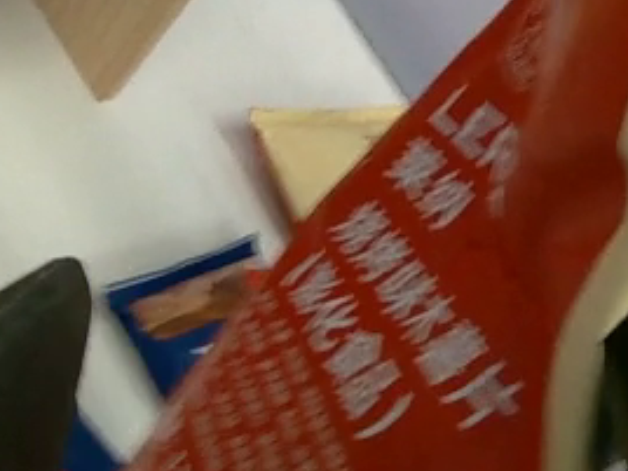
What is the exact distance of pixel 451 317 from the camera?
12.3 cm

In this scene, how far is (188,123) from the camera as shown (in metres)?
0.702

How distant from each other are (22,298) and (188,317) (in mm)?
464

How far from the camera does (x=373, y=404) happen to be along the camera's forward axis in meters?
0.126

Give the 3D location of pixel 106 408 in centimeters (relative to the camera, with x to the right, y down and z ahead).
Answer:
(-12.1, 10.1, 54.9)

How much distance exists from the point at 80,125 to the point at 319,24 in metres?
0.310

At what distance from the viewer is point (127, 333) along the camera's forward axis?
57.5cm

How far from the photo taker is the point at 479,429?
0.114 metres

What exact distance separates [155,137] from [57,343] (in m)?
0.553

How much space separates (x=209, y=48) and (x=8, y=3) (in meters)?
0.169

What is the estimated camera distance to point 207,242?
0.655 metres

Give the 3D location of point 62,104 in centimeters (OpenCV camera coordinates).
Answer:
(-17.5, -9.2, 63.9)

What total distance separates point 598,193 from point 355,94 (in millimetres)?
748

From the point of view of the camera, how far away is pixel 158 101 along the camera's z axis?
693mm

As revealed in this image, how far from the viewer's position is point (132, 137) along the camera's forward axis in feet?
2.173

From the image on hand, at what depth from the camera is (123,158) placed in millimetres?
647

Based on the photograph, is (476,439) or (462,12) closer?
(476,439)

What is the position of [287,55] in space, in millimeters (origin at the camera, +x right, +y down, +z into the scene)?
(-24, -163, 815)

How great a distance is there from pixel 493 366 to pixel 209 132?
61.1cm
